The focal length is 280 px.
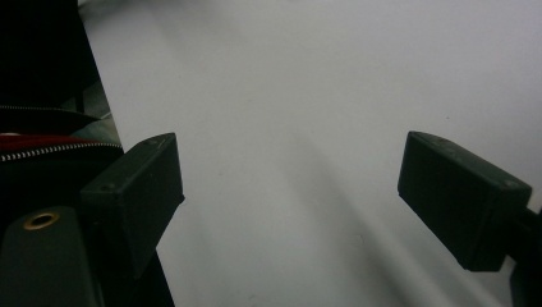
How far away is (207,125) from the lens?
0.207 meters

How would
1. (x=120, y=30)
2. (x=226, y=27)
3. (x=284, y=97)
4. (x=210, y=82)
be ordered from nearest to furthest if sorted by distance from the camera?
(x=284, y=97)
(x=210, y=82)
(x=226, y=27)
(x=120, y=30)

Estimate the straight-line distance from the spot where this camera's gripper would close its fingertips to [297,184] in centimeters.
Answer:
5.4

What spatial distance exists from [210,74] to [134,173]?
0.594ft

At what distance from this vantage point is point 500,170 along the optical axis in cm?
7.0

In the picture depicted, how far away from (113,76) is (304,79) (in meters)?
0.196

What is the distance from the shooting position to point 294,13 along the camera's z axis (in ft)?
0.811

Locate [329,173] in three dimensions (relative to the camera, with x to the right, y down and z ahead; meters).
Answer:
(0.034, 0.012, 0.162)

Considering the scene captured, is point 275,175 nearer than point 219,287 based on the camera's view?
No

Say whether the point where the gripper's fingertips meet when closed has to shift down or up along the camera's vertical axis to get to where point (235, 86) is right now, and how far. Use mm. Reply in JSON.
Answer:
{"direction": "up", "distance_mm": 60}

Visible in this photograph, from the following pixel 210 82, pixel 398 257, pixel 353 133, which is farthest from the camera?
pixel 210 82

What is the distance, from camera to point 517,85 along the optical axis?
0.158 meters

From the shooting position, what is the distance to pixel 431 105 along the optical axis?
0.544 ft

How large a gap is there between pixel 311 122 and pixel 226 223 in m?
0.083

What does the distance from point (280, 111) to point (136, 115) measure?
12.8 centimetres

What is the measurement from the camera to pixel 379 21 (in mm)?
213

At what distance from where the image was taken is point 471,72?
170 millimetres

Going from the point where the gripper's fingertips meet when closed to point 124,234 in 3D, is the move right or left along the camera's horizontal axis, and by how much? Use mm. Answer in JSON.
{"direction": "left", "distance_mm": 44}

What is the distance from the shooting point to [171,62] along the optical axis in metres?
0.260

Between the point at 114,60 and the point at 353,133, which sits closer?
the point at 353,133

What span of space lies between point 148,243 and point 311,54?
184 millimetres

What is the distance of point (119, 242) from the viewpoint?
66 millimetres

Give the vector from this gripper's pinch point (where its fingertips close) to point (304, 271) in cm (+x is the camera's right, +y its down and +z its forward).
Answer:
(0.8, 5.3, 2.7)

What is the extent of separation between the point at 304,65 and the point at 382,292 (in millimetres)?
157

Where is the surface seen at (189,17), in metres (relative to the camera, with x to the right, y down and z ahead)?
(-0.085, -0.143, 0.291)

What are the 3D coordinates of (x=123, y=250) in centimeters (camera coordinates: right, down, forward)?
(-3.5, 2.3, 6.6)

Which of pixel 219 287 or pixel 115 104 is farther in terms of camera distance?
pixel 115 104
